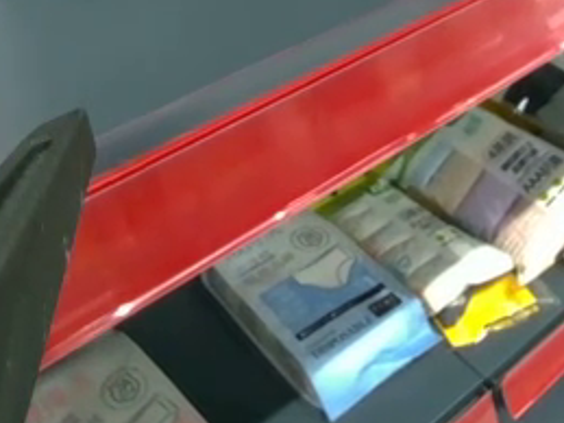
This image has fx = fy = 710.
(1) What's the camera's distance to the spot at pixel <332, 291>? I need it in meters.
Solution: The camera is 0.634 meters from the spot at pixel <332, 291>.
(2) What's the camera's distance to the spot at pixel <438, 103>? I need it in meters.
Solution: The camera is 0.264 meters from the spot at pixel <438, 103>.
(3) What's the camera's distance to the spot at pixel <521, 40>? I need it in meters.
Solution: The camera is 0.280 meters from the spot at pixel <521, 40>.
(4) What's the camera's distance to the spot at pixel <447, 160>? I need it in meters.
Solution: The camera is 0.727 meters from the spot at pixel <447, 160>.
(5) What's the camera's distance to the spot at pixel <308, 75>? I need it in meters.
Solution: The camera is 0.233 meters from the spot at pixel <308, 75>.
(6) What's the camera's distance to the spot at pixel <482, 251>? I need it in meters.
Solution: The camera is 0.654 meters from the spot at pixel <482, 251>.
